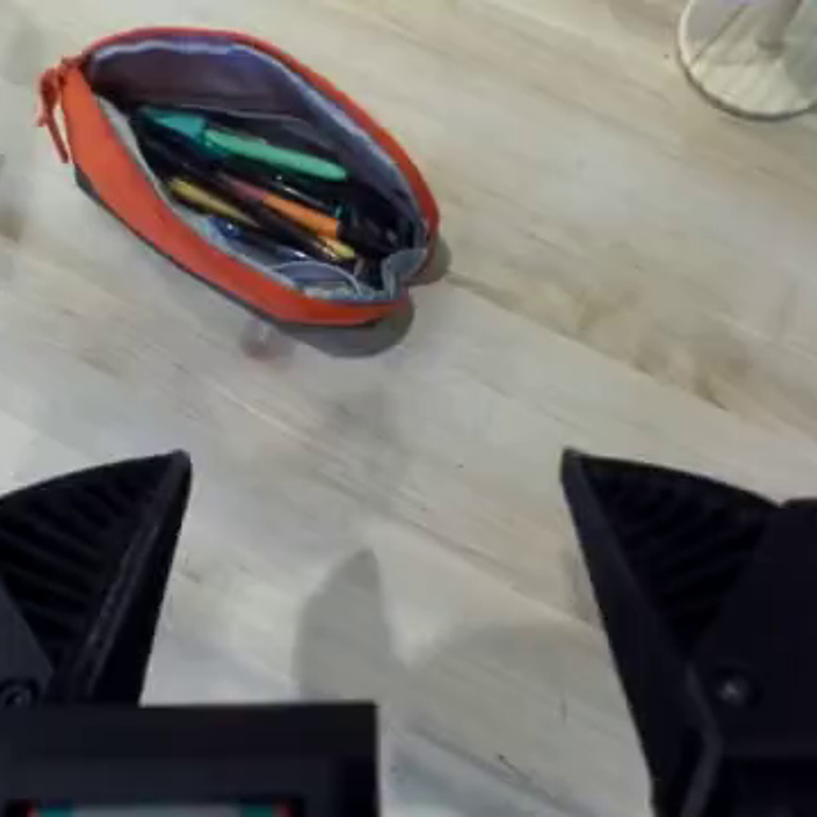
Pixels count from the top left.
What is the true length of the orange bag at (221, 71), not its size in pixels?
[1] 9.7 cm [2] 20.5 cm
[2] 20.5 cm
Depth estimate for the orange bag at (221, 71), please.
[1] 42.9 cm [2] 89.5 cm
[1] 42.9 cm
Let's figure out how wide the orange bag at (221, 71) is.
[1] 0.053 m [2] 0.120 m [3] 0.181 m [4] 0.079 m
[2] 0.120 m
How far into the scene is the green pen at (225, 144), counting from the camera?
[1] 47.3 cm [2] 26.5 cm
[1] 47.3 cm
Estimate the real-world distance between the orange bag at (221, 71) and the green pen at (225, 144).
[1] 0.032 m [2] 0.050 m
[2] 0.050 m
